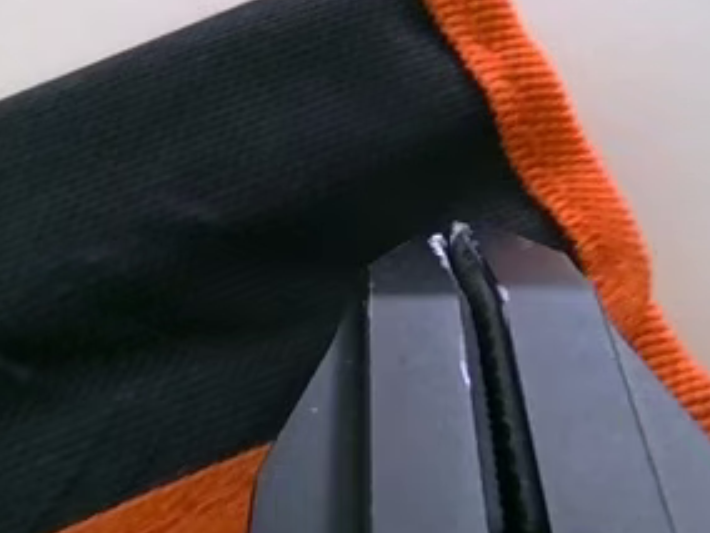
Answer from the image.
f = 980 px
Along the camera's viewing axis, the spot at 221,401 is 101 millimeters out.
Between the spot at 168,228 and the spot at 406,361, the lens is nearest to the spot at 406,361.
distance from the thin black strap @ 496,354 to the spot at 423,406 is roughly 8 millimeters
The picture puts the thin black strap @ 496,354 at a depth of 72 millimeters.
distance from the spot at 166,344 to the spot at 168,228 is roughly 14 millimeters
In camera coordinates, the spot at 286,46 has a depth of 116 millimeters.
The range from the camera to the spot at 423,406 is 66 millimeters.
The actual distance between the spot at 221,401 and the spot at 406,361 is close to 36 millimeters.
